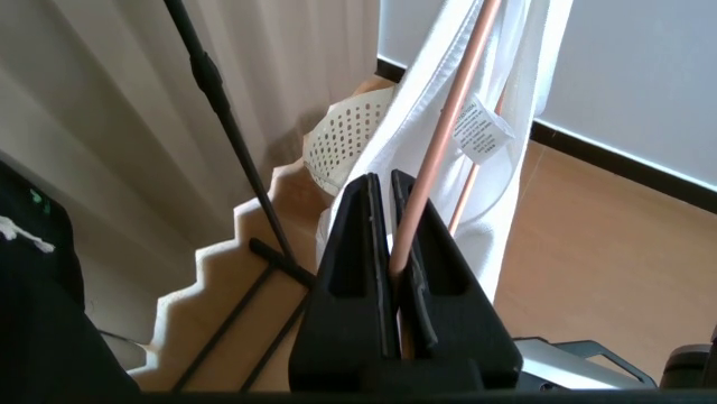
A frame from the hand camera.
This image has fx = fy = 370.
Would pixel x=668, y=322 be farther from the viewpoint than pixel x=165, y=69? Write 1 for yes and 0 for no. 1
I need to know which of pixel x=370, y=18 and pixel x=136, y=296 is farther from the camera. pixel x=370, y=18
how far away is pixel x=260, y=278 from the camera in this shot
Use inches. Digits only. 46.7
Quick check: how far is pixel x=370, y=18 from pixel x=165, y=69, in inches? Digits only. 34.0
Looking at this photo, what's the depth of pixel x=21, y=308, in inches? Digits only. 14.3
camera to pixel x=699, y=172 distance pls
Use inches. Digits only. 46.0
